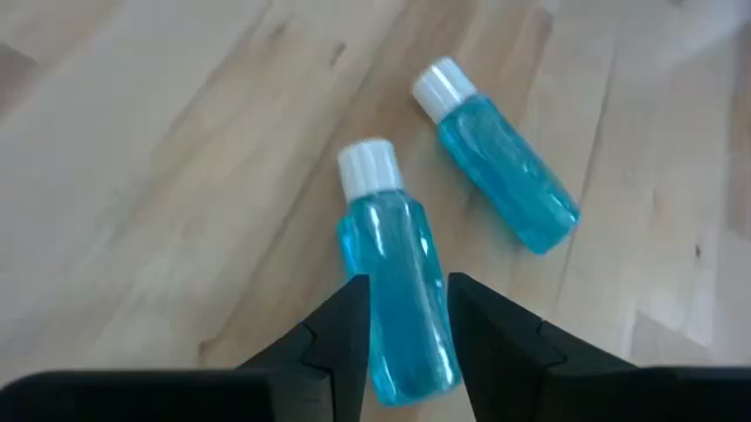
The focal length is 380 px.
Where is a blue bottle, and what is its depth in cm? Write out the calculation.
Location: (509, 174)
Edges: (425, 71), (562, 238)
Size in pixels = sqrt((562 - 425)**2 + (238 - 71)**2) = 216 px
Real size ~ 8.9 cm
Distance = focal length * real size / size in pixels = 380 * 8.9 / 216 = 15.7 cm
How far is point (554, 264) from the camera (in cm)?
17.4
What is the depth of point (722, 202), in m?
0.221
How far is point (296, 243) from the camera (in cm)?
14.3
